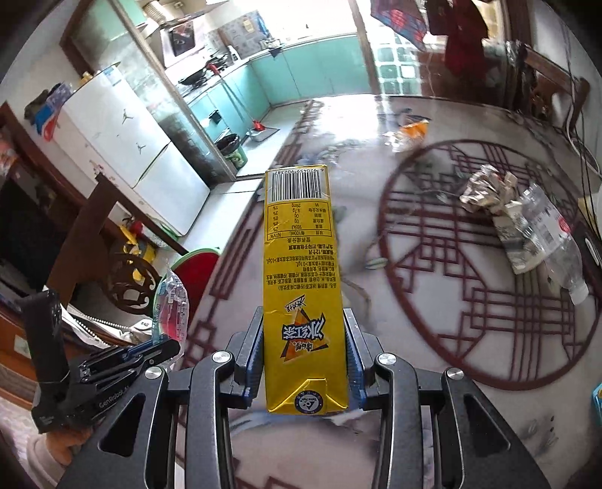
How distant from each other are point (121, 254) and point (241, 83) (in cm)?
232.5

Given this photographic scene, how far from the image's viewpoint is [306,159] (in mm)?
431

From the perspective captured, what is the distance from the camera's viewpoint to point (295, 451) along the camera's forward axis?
7.48 inches

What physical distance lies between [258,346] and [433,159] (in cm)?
40.2

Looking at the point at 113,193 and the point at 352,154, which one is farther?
the point at 113,193

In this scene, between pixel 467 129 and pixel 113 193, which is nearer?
pixel 467 129

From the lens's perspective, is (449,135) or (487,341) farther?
(449,135)

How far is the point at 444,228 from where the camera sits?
0.268 m

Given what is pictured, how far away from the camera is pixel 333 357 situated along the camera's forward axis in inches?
3.65

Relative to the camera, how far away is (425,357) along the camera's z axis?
0.668 ft

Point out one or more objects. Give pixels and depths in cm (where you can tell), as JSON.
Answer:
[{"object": "clear bottle", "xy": [553, 240]}, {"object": "bin", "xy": [193, 269], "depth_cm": 55.8}, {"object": "orange wrapper", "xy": [409, 134], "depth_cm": 33.8}, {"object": "paper cup", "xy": [517, 245]}, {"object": "patterned table", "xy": [432, 301], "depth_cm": 23.1}, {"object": "flattened yellow drink carton", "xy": [301, 271], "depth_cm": 10.6}]

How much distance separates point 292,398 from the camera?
0.281 ft

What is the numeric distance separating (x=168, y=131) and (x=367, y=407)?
6.903 ft

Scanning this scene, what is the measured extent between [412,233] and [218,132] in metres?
2.129

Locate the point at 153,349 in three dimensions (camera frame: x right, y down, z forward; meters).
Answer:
(-0.143, 0.092, 0.177)

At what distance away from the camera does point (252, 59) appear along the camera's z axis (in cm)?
190.6

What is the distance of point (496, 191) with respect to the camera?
0.207m

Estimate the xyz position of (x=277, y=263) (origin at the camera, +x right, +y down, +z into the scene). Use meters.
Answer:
(-0.011, 0.004, 0.107)
